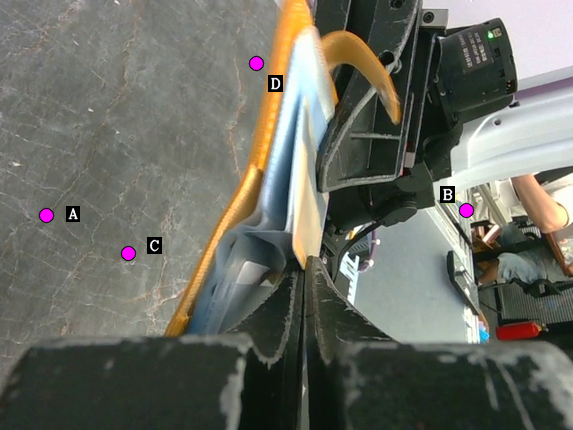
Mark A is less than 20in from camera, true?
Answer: yes
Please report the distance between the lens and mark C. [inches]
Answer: about 11in
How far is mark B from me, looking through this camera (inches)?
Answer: about 42in
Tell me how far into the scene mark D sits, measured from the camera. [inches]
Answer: about 19in
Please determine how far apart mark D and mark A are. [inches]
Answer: about 13in
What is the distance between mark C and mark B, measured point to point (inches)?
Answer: about 40in
